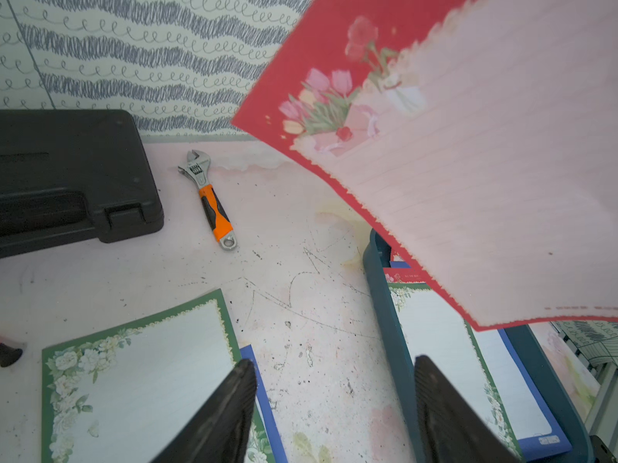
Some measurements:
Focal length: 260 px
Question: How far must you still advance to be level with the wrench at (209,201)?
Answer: 12.5in

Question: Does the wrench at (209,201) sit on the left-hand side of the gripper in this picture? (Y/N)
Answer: Y

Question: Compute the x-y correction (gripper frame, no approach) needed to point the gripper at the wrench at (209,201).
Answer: 7.7in to the left, then 2.6in down

